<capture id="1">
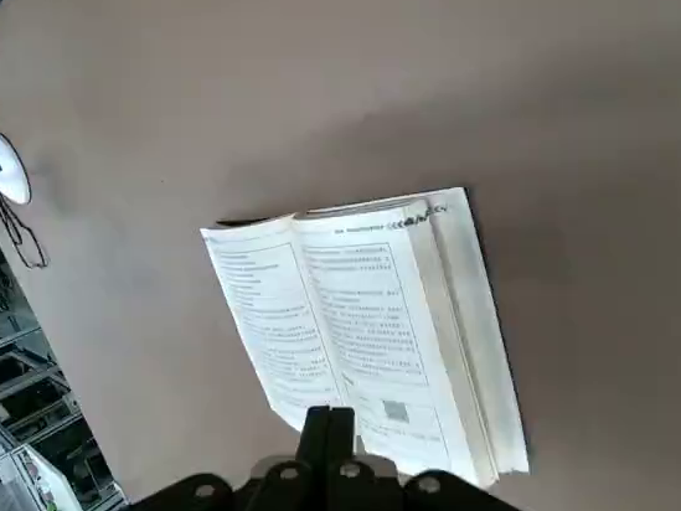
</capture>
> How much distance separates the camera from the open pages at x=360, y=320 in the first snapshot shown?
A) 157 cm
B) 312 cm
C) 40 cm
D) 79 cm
C
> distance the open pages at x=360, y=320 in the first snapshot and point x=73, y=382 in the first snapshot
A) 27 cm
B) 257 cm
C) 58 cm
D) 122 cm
D
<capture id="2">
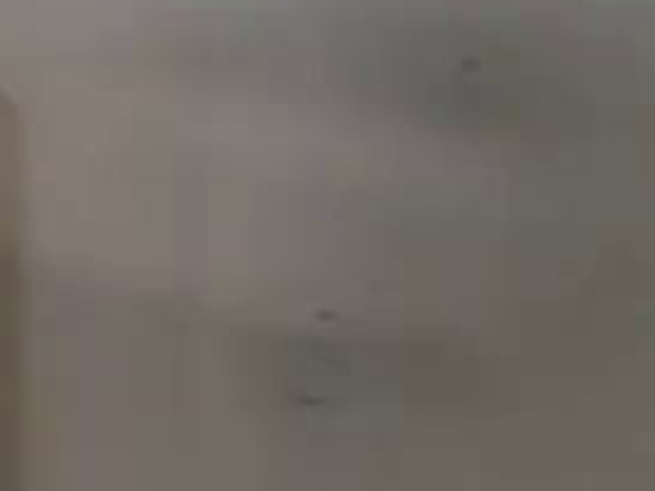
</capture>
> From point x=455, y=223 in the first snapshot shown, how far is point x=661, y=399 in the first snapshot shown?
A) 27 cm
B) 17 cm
B
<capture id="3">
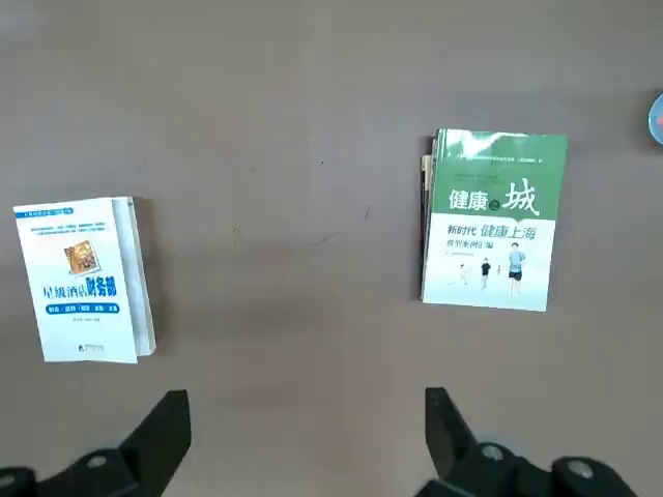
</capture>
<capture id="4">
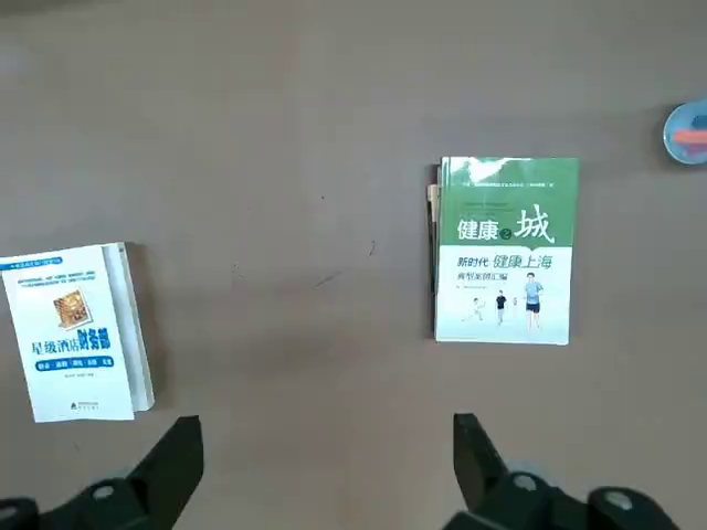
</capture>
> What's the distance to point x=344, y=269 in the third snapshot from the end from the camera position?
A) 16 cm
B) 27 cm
B
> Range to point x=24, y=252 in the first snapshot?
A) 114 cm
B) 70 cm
A
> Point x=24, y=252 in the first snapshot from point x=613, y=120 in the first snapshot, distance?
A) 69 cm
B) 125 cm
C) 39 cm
B
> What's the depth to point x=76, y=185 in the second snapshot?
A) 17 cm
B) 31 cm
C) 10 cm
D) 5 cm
B
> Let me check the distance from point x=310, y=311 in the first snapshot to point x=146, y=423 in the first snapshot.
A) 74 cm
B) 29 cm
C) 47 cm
A
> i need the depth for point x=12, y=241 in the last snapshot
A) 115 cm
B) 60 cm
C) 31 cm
B
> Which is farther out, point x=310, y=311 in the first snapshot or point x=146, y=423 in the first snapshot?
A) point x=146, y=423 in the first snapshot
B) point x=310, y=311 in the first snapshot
A
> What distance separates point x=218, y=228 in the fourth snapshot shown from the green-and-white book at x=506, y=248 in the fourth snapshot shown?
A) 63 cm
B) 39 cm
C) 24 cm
B
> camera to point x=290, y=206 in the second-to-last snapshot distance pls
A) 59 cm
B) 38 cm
A
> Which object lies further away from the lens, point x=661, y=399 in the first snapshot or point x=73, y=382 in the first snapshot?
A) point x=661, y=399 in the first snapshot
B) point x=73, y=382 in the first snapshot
B
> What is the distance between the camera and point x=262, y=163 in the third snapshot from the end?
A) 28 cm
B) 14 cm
A
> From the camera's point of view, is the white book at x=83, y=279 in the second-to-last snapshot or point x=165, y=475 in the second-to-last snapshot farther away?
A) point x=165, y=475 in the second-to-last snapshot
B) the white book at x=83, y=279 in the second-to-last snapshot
B
